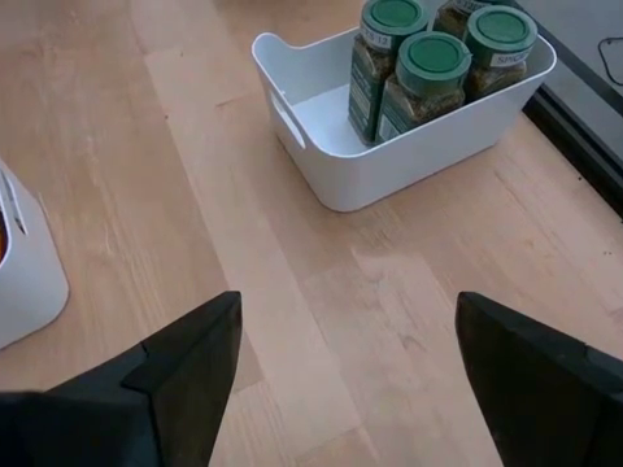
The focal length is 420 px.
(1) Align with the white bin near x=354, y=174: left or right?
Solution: right
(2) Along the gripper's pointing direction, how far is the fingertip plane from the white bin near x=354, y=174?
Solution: 0.180 metres
